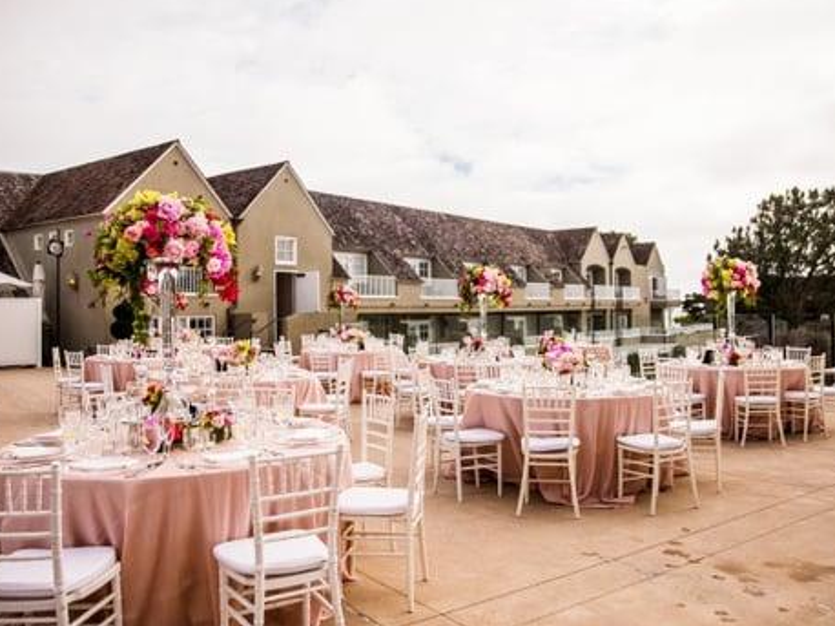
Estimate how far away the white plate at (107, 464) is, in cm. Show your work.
Edge pixels: (68, 465), (137, 462)
Actual span ≈ 41.7 cm
Span in the image = √((137 − 68)² + (465 − 462)²) = 69 px
Focal length ≈ 670 px
Distance from the camera = focal length × actual span ÷ span in the image = 670 × 41.7 ÷ 69 = 404.9 cm
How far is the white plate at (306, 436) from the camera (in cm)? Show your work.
Edge pixels: (277, 437), (336, 436)
Actual span ≈ 43.2 cm
Span in the image = √((336 − 277)² + (437 − 436)²) = 59 px
Distance from the camera = focal length × actual span ÷ span in the image = 670 × 43.2 ÷ 59 = 490.6 cm
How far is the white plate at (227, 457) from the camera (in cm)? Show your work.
Edge pixels: (204, 459), (251, 456)
Actual span ≈ 29.5 cm
Span in the image = √((251 − 204)² + (459 − 456)²) = 47 px
Distance from the camera = focal length × actual span ÷ span in the image = 670 × 29.5 ÷ 47 = 420.5 cm
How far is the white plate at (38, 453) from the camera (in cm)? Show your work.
Edge pixels: (8, 452), (61, 452)
Actual span ≈ 36.1 cm
Span in the image = 61 − 8 = 53 px
Distance from the camera = focal length × actual span ÷ span in the image = 670 × 36.1 ÷ 53 = 456.4 cm
